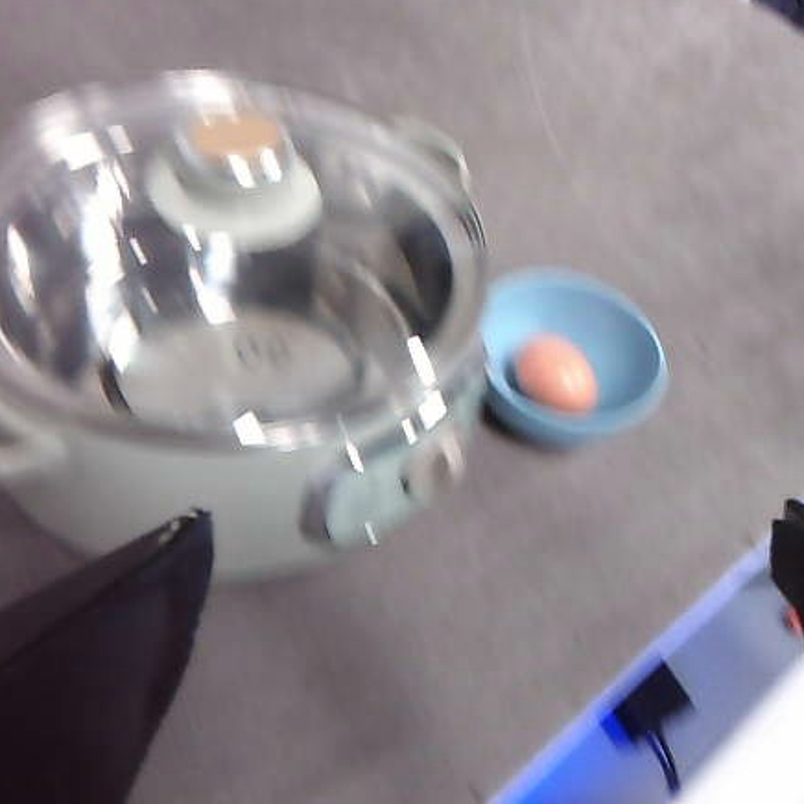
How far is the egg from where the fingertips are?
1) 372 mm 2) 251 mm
1) 372 mm
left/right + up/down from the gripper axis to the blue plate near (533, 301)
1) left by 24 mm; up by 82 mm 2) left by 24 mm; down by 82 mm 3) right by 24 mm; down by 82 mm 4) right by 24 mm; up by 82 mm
3) right by 24 mm; down by 82 mm
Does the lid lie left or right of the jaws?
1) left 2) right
1) left
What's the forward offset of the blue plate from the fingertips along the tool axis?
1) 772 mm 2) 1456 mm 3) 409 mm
3) 409 mm
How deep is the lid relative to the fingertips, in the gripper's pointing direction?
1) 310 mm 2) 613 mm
1) 310 mm
